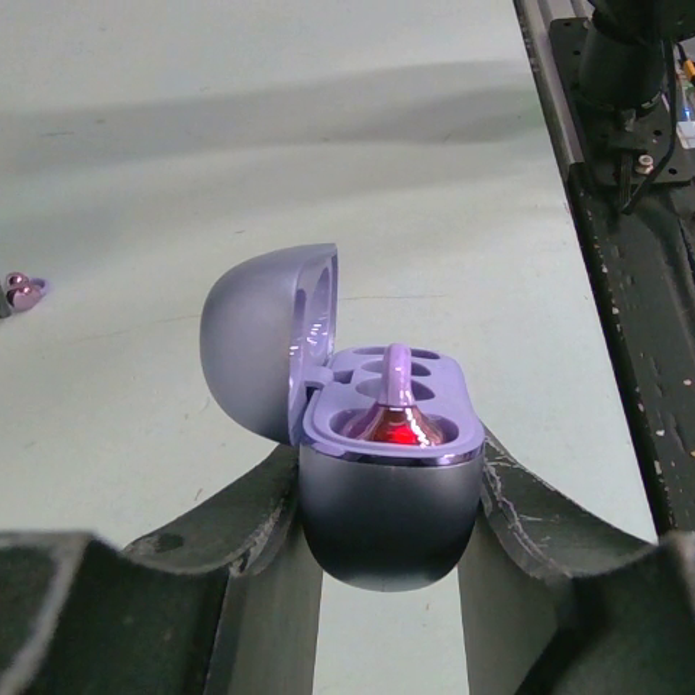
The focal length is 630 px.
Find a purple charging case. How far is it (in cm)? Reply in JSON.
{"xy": [387, 493], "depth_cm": 8.3}
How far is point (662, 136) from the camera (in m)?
0.455
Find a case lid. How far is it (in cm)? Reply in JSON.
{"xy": [272, 300], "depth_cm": 10.0}
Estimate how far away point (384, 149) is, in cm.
47.6
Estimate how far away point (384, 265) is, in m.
0.418
